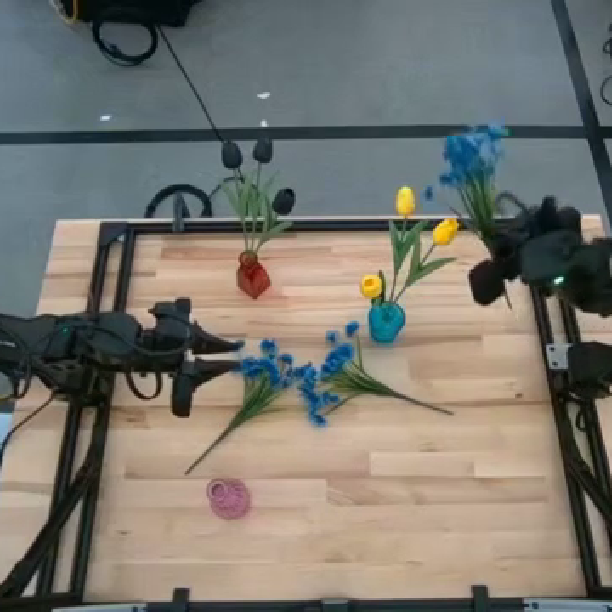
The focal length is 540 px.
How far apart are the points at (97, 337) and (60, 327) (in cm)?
10.1
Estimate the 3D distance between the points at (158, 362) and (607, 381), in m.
0.722
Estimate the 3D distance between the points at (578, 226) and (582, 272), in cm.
16.9
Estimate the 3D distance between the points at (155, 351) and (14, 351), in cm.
27.3
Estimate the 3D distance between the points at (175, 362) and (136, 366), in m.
0.055
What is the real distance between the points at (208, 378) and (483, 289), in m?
0.421
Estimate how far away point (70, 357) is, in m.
0.751
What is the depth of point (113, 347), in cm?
69.4
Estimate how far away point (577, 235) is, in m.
0.769
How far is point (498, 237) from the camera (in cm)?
80.7
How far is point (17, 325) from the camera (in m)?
0.753
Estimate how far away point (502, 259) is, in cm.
75.6
